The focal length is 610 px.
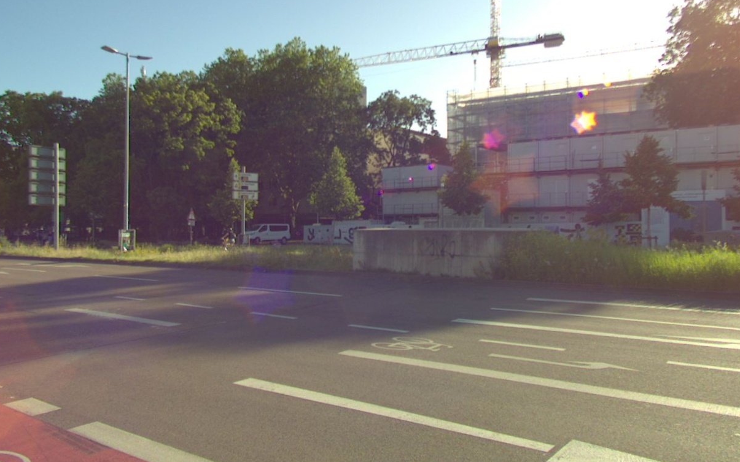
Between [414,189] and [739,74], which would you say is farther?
[414,189]

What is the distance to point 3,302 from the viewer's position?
10.8 metres

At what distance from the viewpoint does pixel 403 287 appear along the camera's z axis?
42.2ft

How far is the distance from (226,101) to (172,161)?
10942mm

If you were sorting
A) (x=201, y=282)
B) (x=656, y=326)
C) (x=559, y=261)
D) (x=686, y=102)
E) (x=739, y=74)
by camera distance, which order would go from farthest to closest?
(x=686, y=102)
(x=739, y=74)
(x=201, y=282)
(x=559, y=261)
(x=656, y=326)

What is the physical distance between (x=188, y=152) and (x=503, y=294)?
198 ft

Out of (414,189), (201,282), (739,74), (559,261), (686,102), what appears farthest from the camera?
(414,189)

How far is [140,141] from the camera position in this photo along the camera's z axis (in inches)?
2302

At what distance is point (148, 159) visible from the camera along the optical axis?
57686 millimetres

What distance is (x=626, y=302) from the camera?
10.3 metres

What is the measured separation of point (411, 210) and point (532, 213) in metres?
20.1

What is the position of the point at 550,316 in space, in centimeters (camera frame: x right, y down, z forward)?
(259, 119, 916)

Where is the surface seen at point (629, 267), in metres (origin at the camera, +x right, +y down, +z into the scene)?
(4.96, 0.68, 12.33)

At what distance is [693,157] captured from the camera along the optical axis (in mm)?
45164

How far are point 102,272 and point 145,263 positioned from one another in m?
2.89

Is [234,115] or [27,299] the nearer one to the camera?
[27,299]

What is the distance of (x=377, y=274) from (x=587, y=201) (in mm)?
37885

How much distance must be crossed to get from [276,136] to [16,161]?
35.2 m

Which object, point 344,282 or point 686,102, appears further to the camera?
point 686,102

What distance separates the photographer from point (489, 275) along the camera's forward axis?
1380cm

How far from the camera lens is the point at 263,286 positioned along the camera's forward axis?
13.4 metres

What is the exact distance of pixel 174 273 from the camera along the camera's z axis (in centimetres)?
1696

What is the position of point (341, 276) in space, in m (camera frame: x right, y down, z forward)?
(-0.74, 1.12, 15.54)
